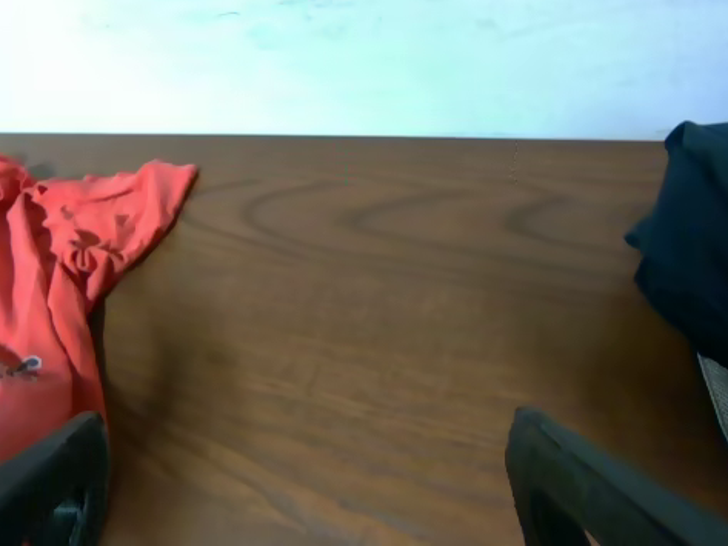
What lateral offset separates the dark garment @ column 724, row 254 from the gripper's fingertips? right: 21.2 centimeters
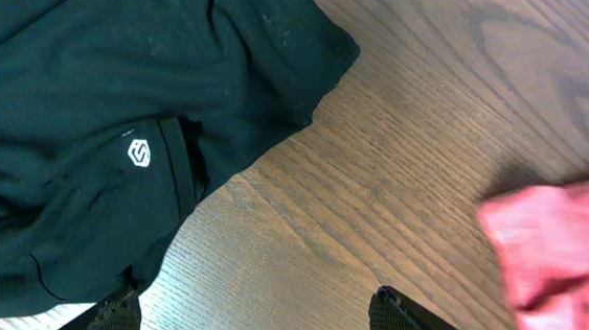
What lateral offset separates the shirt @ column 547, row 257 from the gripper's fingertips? right: 25.6 centimeters
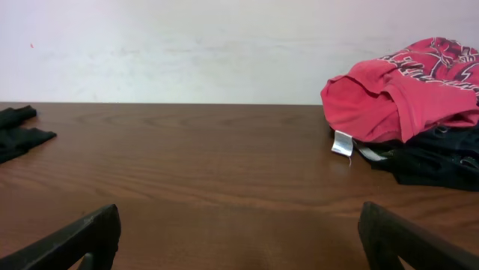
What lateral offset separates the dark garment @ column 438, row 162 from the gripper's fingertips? right: 26.4 centimeters
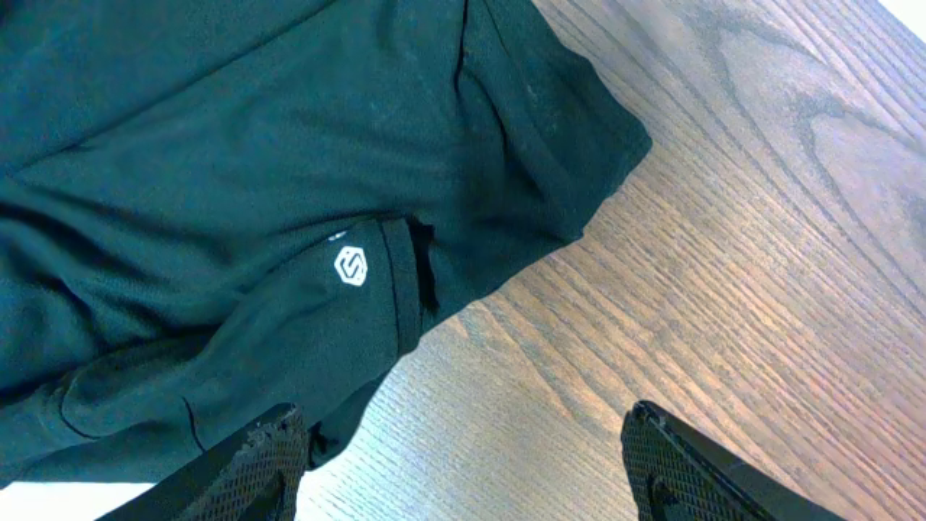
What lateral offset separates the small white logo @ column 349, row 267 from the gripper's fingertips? left: 5.7 centimeters
